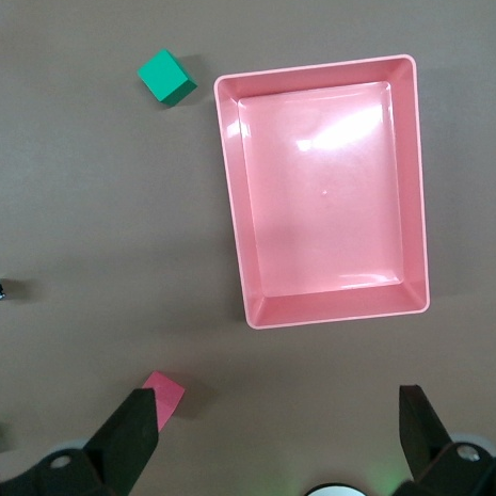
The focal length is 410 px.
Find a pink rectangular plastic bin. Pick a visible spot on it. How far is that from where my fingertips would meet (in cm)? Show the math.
Where the fingertips would meet: pixel (278, 391), depth: about 16.4 cm
Pink rectangular plastic bin: pixel (320, 139), depth: about 59.2 cm
Ahead = object depth - fingertip depth = 59.2 - 16.4 = 42.8 cm
Right of the fingertips: about 3.3 cm
Down from the fingertips: about -20.7 cm
Total distance = sqrt(ahead^2 + right^2 + down^2) = sqrt(42.8^2 + 3.3^2 + (-20.7)^2) = 47.7 cm
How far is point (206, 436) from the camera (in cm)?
68.9
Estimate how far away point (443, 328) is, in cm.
64.5
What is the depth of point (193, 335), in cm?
65.3
